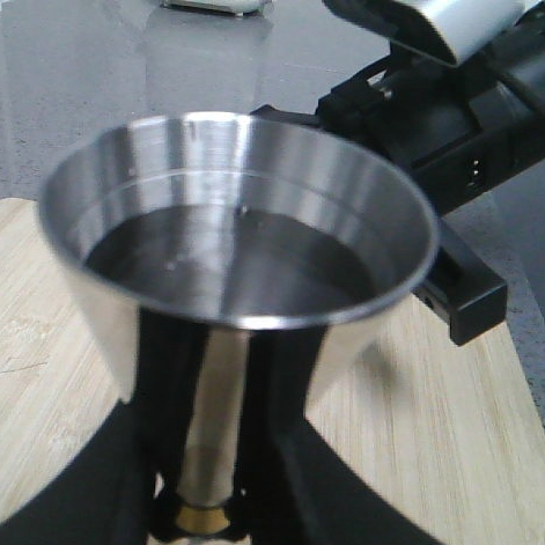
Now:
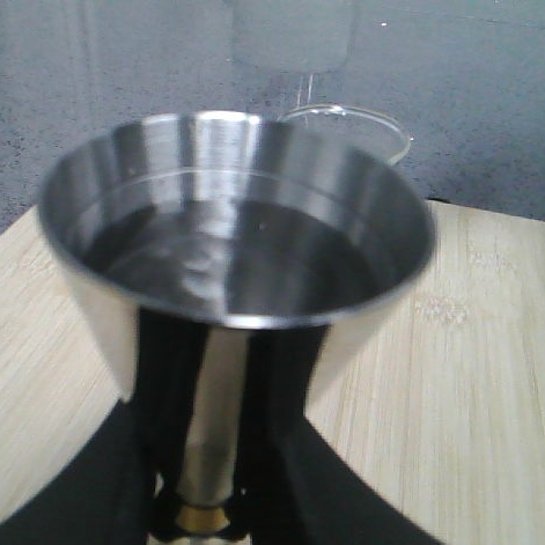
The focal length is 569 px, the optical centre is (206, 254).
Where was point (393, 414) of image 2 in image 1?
hidden
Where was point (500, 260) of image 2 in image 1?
hidden
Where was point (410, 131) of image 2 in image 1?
hidden
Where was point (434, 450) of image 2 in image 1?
hidden
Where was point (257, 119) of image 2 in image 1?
moved
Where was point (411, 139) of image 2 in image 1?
hidden
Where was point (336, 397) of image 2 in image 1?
hidden
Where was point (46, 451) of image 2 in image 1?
out of view
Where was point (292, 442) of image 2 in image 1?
on the gripper
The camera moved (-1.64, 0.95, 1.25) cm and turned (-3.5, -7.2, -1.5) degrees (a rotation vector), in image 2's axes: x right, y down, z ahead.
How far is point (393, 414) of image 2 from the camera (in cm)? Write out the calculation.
Match in image 1: hidden, so can't triangulate
Depth ≈ 18.4 cm
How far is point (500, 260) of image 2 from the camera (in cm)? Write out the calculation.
Match in image 1: hidden, so can't triangulate
Depth ≈ 25.2 cm
